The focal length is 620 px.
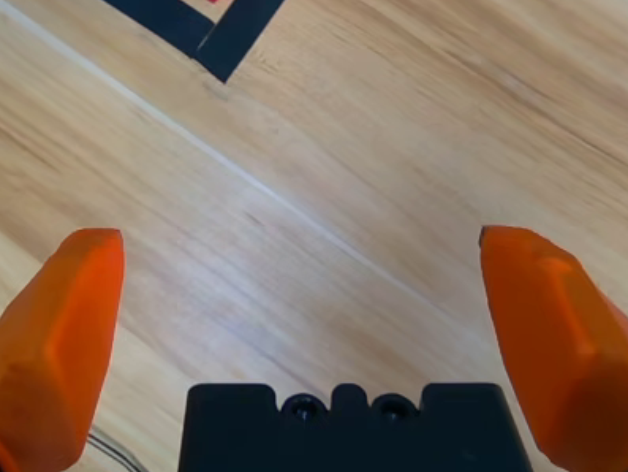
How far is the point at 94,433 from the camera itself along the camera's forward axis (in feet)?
0.943

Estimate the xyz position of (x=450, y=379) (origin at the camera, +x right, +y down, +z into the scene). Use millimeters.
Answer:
(60, 63, 279)

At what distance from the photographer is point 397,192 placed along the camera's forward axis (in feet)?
0.915

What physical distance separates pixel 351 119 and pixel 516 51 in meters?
0.078

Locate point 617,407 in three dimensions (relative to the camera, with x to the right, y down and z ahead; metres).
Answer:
(0.049, 0.028, 0.103)

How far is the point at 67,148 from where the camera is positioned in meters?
0.287

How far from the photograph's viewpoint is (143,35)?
28.4cm

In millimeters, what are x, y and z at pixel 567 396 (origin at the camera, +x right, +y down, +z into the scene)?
(44, 28, 112)

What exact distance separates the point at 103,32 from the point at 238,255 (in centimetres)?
12.4

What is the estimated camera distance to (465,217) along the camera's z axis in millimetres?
278

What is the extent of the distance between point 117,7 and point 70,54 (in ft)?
0.105

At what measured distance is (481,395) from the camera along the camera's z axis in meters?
0.083

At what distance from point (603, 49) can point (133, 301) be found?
0.238m

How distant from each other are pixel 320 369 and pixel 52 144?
16.4cm

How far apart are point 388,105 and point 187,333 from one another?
0.453 feet

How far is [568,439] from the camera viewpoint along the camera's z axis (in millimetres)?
114

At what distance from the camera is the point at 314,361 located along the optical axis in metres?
0.282

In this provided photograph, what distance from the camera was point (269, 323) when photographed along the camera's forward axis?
28.3 centimetres
